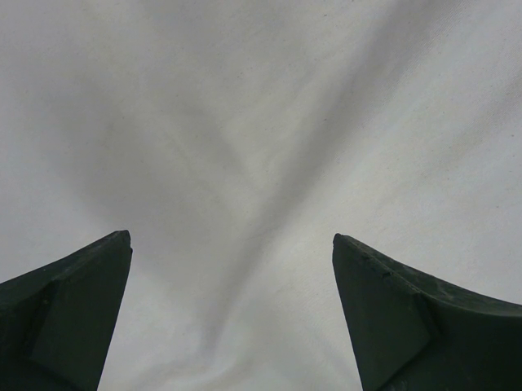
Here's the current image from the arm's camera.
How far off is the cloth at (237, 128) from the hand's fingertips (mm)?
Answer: 86 mm
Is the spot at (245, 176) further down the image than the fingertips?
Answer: no
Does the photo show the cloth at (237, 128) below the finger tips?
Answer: no
